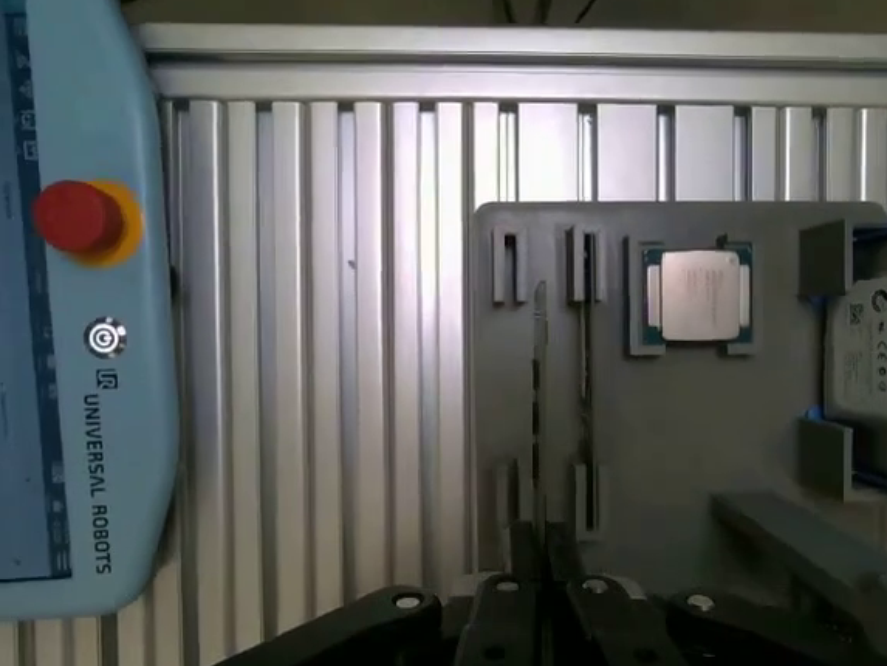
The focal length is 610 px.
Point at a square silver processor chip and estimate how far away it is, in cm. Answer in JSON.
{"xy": [700, 287], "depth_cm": 28.5}
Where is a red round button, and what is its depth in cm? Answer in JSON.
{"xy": [78, 217], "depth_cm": 24.1}
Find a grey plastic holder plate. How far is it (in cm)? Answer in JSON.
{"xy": [697, 422], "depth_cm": 29.9}
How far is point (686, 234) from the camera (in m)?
0.30
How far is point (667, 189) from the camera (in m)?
0.31
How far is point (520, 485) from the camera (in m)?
0.29
